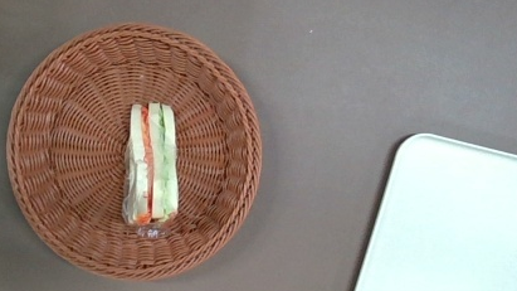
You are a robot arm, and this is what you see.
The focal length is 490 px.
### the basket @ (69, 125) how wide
about 29.3 centimeters

